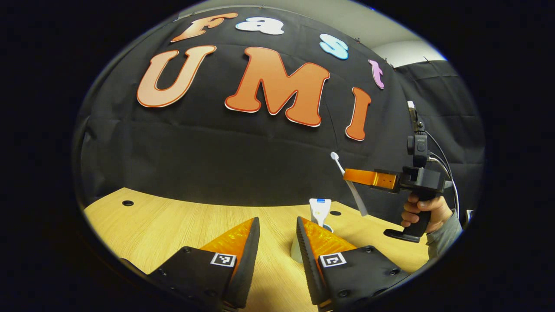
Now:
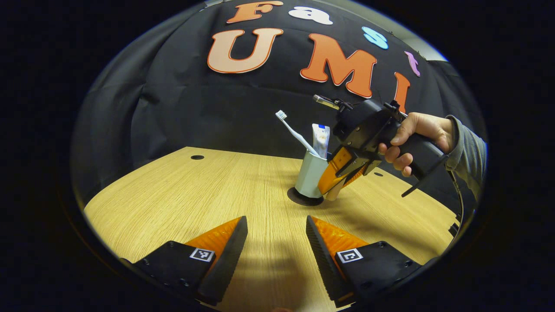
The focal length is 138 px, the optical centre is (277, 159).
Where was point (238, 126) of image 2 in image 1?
[161, 170]
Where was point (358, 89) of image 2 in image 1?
[302, 116]
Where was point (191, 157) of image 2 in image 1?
[123, 202]
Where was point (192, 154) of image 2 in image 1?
[124, 199]
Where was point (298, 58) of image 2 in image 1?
[225, 82]
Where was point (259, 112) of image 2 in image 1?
[181, 154]
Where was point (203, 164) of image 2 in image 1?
[131, 212]
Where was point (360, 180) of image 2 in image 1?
hidden
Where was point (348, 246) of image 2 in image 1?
on the gripper
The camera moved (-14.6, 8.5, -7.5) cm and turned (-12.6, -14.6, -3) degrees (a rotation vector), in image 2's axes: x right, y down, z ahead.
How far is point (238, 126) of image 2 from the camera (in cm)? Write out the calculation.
Same point in image 1: (161, 170)
Lens distortion: too large to triangulate
Estimated depth ≈ 52.9 cm
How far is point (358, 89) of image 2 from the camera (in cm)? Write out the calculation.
Same point in image 1: (302, 116)
Lens distortion: too large to triangulate
Estimated depth ≈ 47.7 cm
